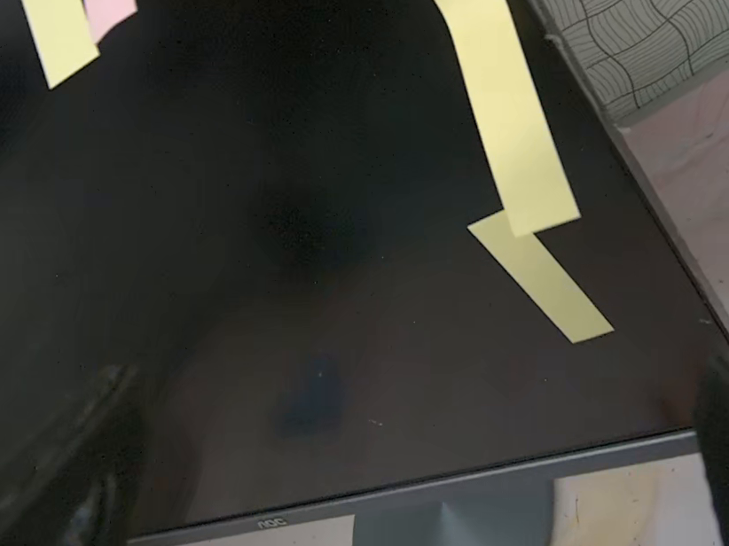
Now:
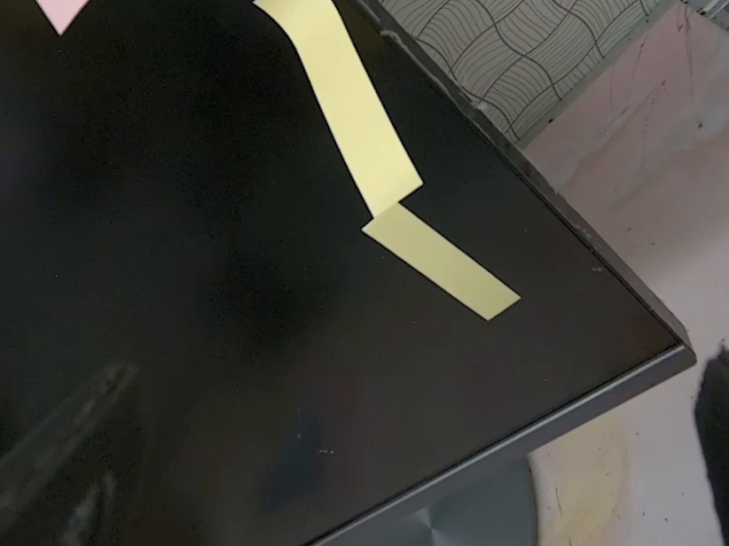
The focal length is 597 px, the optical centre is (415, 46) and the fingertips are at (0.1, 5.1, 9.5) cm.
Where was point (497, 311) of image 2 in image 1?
[584, 337]
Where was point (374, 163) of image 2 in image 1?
[527, 180]
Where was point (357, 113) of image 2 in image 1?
[514, 123]
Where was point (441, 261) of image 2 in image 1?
[543, 277]
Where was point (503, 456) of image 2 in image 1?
[536, 472]
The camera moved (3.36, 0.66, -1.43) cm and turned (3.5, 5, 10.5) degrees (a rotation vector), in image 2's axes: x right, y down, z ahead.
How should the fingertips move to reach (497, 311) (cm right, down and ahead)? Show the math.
Same point in image 1: (584, 337)
Lens distortion: small
With the camera's turn undone = (584, 337) rotated by (-3.5, -5, -10.5) degrees = (587, 344)
Disparity in x = 587 - 497 = 90 px
Pixels from centre = 587 - 415 = 172 px
Depth = (focal length · move right - pixels from centre · move ahead) / disparity = (597 · 3.36 - 172 · (-1.43)) / 90 = (2005.92 - (-245.96)) / 90 = 2251.88 / 90 = 25.0 cm
Right of the camera ≈ 3.4 cm
Down from the camera ≈ 10.4 cm
Offset = (right, down, depth) - fingertips = (3.4, 10.4, 25.0) - (0.1, 5.1, 9.5) = (3.3, 5.3, 15.5) cm
Between the fingers? no
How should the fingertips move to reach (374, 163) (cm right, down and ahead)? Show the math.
Same point in image 1: (527, 180)
Lens distortion: small
With the camera's turn undone = (527, 180) rotated by (-3.5, -5, -10.5) degrees = (501, 198)
Disparity in x = 501 - 374 = 127 px
Pixels from centre = 501 - 415 = 86 px
Depth = (focal length · move right - pixels from centre · move ahead) / disparity = (597 · 3.36 - 86 · (-1.43)) / 127 = (2005.92 - (-122.98)) / 127 = 2128.9 / 127 = 16.8 cm
Right of the camera ≈ -1.2 cm
Down from the camera ≈ 3.1 cm
Offset = (right, down, depth) - fingertips = (-1.2, 3.1, 16.8) - (0.1, 5.1, 9.5) = (-1.3, -2.0, 7.3) cm
Between the fingers? no
